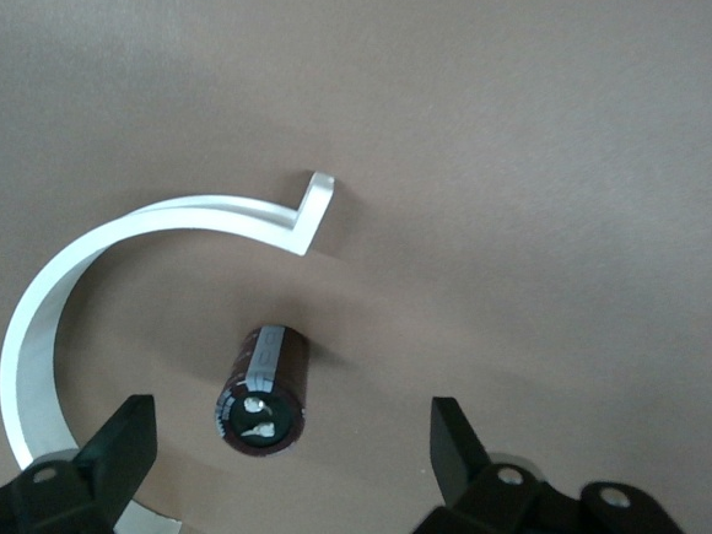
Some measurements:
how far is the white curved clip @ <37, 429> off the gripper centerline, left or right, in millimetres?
Close to 103 mm left.
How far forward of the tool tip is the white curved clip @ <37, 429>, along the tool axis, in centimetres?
Looks like 2.2 cm.
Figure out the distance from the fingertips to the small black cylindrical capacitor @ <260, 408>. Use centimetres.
1.9 cm from the fingertips.
